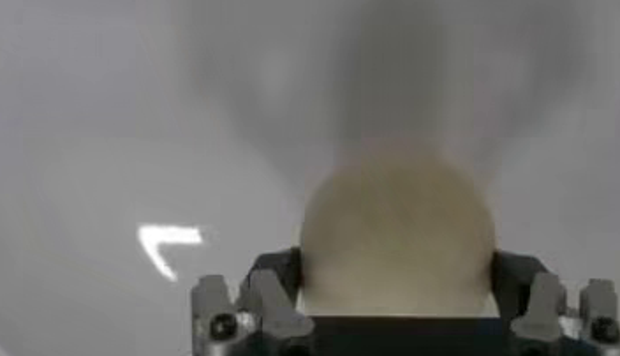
The camera's distance to pixel column 36, row 312 comes out to 277 millimetres.
The bun at column 397, row 231 sits 217 millimetres from the camera.
Out of pixel column 393, row 249 and pixel column 120, row 182, closest to the camera is pixel column 393, row 249.
The camera sees pixel column 247, row 201 at a depth of 276 millimetres.
Pixel column 393, row 73 has a depth from the camera of 268 millimetres.
Measured from the camera, pixel column 162, row 106 is 268 millimetres away.
From where the picture was taken, pixel column 562, row 254 is about 282 millimetres away.
